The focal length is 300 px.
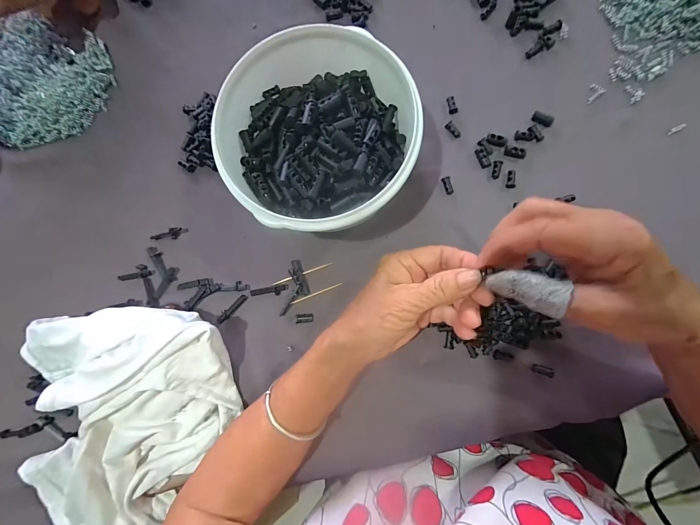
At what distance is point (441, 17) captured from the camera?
30.8 centimetres

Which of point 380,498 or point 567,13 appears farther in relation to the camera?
point 567,13

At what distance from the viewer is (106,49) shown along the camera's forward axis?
12.98 inches

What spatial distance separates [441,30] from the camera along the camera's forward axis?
0.31 meters

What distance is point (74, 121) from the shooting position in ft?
1.05

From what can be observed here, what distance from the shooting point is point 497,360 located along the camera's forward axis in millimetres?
274

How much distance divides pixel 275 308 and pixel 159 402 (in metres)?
0.12

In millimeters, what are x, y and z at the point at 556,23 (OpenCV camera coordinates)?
(199, -230, 290)

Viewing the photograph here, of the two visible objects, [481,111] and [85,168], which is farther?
[85,168]

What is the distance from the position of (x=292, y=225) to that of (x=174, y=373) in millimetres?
166

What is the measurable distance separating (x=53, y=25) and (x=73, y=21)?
2.2 cm

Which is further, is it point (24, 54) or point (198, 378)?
point (24, 54)

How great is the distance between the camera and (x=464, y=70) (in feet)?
0.98

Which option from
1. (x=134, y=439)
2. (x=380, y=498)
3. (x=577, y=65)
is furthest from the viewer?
(x=577, y=65)

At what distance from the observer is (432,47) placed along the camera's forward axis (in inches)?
12.08

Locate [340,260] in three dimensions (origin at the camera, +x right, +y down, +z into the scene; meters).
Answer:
(-0.009, -0.002, 0.294)

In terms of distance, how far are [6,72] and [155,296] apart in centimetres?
28.5

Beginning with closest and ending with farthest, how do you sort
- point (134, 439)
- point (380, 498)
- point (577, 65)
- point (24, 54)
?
point (380, 498) → point (134, 439) → point (577, 65) → point (24, 54)

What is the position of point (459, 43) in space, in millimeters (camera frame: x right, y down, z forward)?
(110, -220, 303)

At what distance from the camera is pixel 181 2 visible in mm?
331

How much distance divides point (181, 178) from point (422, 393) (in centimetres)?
32.5

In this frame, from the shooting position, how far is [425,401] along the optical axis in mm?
277

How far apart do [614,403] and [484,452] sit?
118mm
